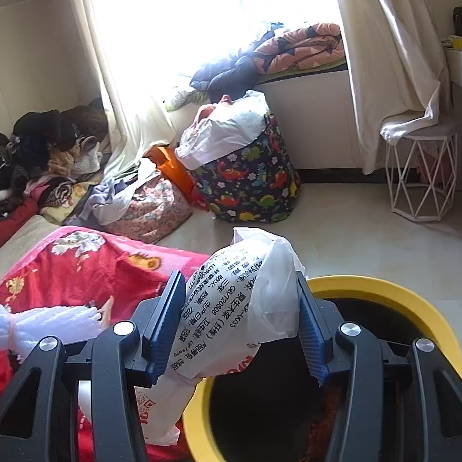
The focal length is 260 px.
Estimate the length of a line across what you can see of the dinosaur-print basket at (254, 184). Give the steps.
Actual size ≈ 49.4 cm
Edge pixels: (213, 212), (288, 157)
Size in the image = sqrt((288 - 213)^2 + (212 - 157)^2) = 93 px
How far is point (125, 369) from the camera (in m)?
0.061
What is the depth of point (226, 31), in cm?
185.2
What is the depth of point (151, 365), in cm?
6.6
